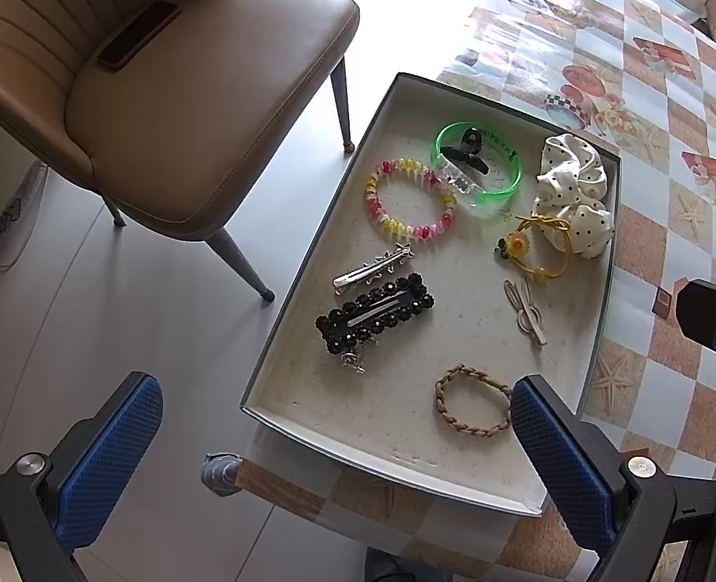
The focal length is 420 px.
What's the range from the camera to point (281, 80)?

51.3 centimeters

Which one is deeper in the image, point (545, 44) or point (112, 55)?

point (112, 55)

Please tell me the depth of point (552, 345) as seen from the camera.

28.8 centimeters

